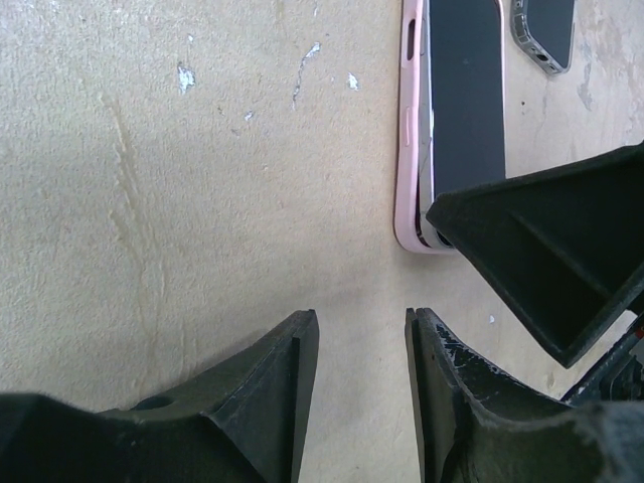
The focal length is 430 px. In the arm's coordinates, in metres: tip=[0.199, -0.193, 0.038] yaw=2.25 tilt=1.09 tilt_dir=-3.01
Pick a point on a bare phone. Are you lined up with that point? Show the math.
Bare phone: pixel (547, 39)
Going straight down, the gripper lands at: (310, 310)
Gap right in the image ~ 0.183 m
Gap up in the image ~ 0.170 m
Image right, in the arm's axes = (cos(yaw), sin(yaw)) = (cos(2.25), sin(2.25)) = (-0.628, 0.778)
Image up, in the arm's axes = (-sin(yaw), cos(yaw)) = (-0.778, -0.628)
Move = gap right * image right + gap up * image up = 0.183 * (-0.628, 0.778) + 0.170 * (-0.778, -0.628) = (-0.247, 0.036) m
Goal = tip + move = (0.199, -0.193) + (-0.247, 0.036) = (-0.048, -0.157) m
Length of the move = sqrt((-0.247)**2 + 0.036**2) = 0.250 m
Lined up (within 0.02 m)? 0.250 >= 0.02, so no
